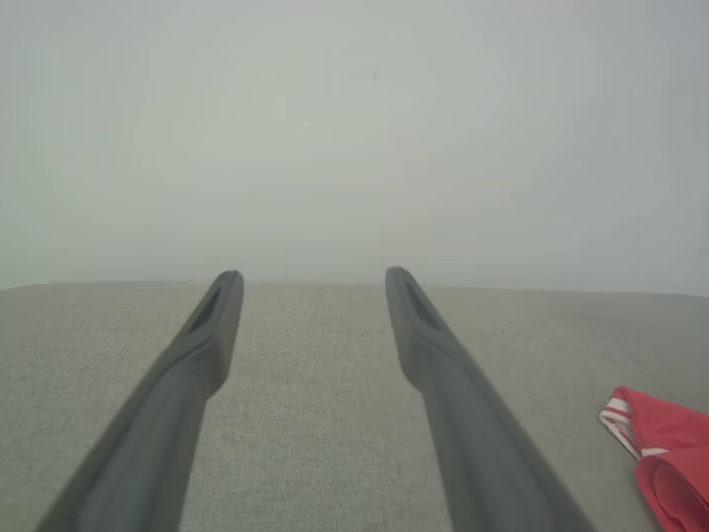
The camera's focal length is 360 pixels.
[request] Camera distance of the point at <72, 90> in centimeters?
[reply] 45.7cm
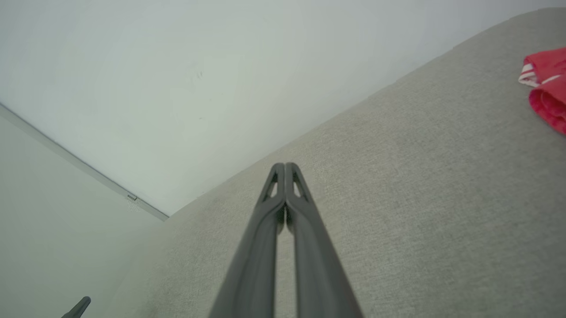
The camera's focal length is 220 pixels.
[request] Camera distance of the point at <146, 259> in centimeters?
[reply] 55.9cm
